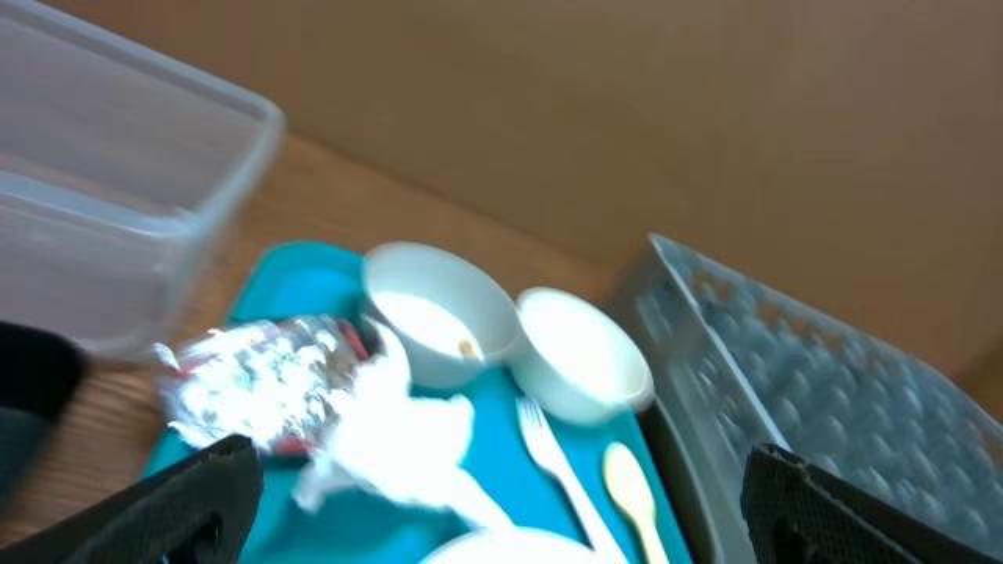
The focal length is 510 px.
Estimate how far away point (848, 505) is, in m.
0.069
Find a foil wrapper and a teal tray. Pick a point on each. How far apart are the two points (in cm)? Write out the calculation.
Foil wrapper: pixel (248, 378), depth ≈ 24.7 cm
Teal tray: pixel (364, 531), depth ≈ 24.5 cm
Difference in the image plane ≈ 9.3 cm
Depth difference = 24.7 - 24.5 = 0.2 cm
Straight-line distance = √(difference in the image plane² + depth difference²) = √(9.3² + 0.2²) = 9.3 cm
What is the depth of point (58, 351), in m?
0.205
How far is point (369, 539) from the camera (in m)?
0.243
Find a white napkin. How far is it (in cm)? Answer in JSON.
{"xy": [392, 453], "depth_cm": 25.8}
